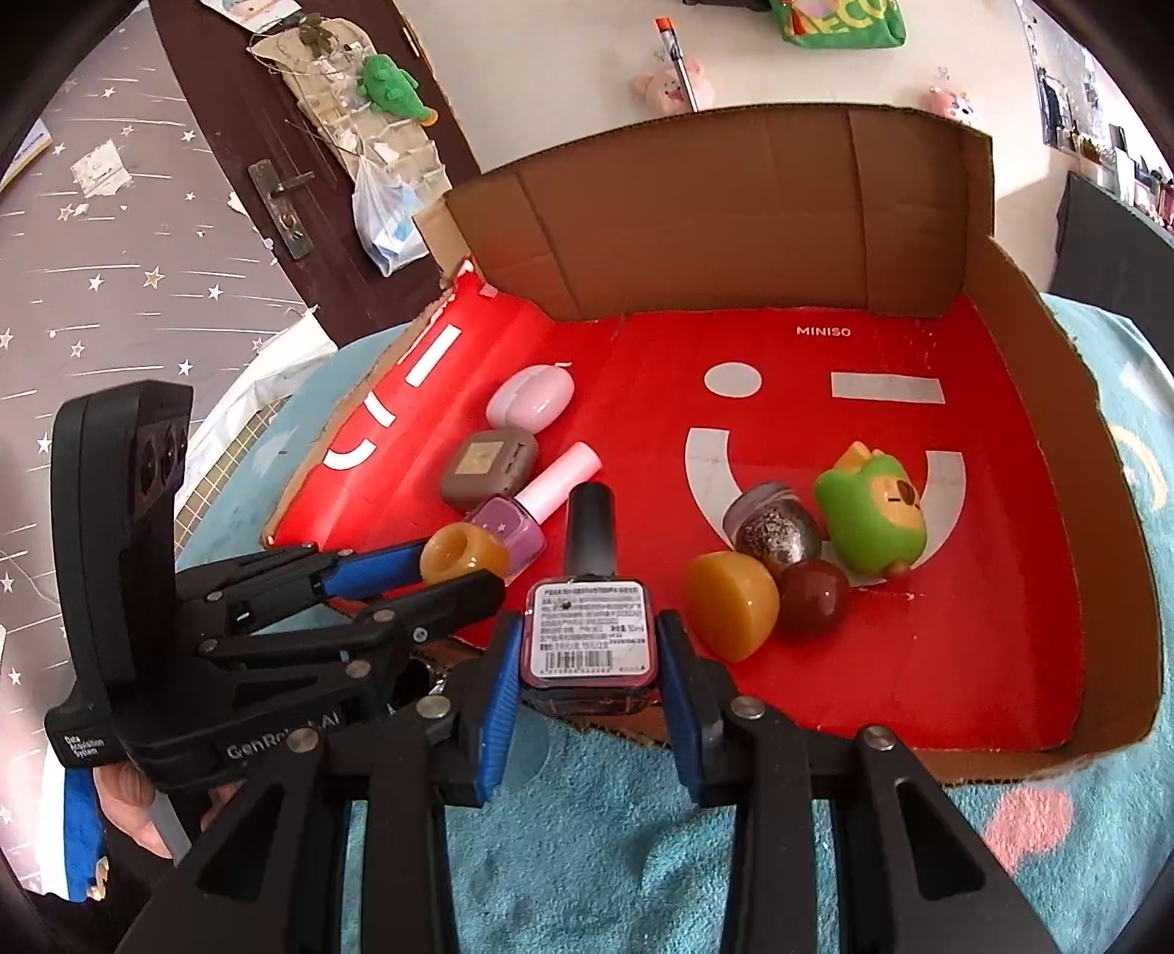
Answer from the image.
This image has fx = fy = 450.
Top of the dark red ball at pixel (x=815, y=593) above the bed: 0.025 m
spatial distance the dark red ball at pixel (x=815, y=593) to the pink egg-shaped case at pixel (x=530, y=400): 0.177 m
